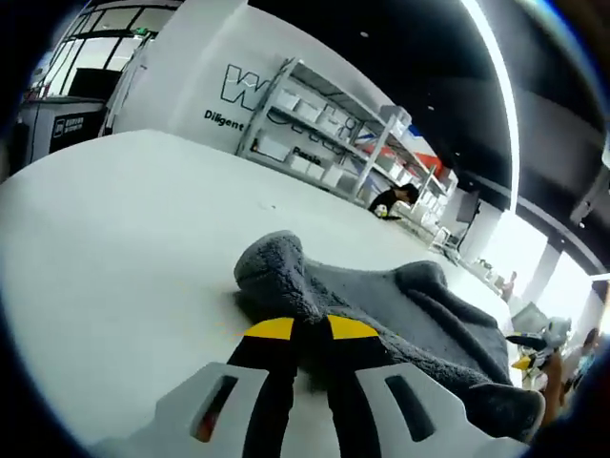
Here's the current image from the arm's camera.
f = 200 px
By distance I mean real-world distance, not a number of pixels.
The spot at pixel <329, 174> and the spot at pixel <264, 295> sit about 257 cm from each other.
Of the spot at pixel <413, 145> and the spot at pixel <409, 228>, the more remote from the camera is the spot at pixel <413, 145>.
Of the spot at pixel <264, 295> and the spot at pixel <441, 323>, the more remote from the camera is the spot at pixel <441, 323>.
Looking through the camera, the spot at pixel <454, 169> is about 405 cm away.
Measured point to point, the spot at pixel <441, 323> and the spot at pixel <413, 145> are 427 cm apart.
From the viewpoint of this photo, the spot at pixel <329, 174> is 257 cm away.
